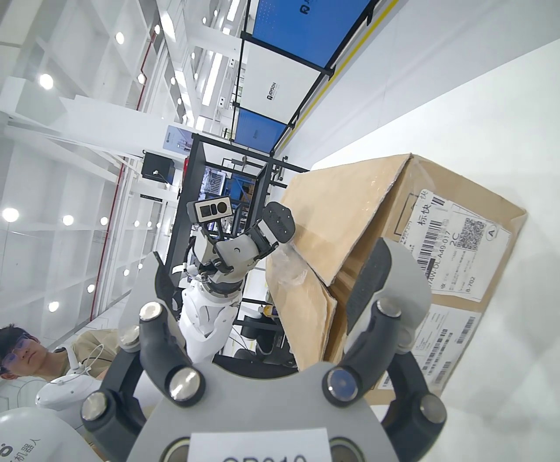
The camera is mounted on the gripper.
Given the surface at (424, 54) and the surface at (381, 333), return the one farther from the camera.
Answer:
Of the two, the surface at (424, 54) and the surface at (381, 333), the farther is the surface at (424, 54).
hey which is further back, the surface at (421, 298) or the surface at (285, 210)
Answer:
Of the surface at (421, 298) and the surface at (285, 210), the camera is farther from the surface at (285, 210).
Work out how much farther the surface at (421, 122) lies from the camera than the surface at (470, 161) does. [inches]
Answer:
The front-to-back separation from the surface at (470, 161) back to the surface at (421, 122) is 3.6 inches.
